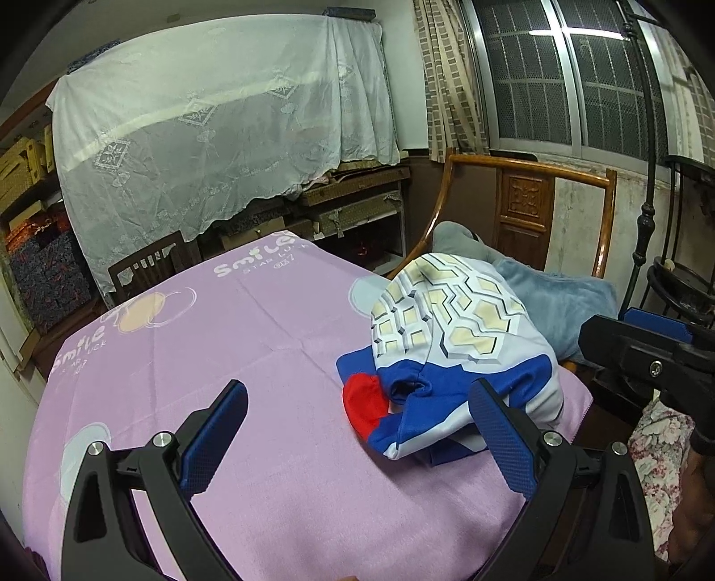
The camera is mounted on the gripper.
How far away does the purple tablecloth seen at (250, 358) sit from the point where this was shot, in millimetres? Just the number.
351
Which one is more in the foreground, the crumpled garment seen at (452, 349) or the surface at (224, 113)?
crumpled garment seen at (452, 349)
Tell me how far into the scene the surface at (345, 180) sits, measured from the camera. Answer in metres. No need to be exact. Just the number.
1.39
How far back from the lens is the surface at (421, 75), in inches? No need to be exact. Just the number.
46
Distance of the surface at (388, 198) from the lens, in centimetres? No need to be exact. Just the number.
160
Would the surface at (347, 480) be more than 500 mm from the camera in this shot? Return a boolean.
False
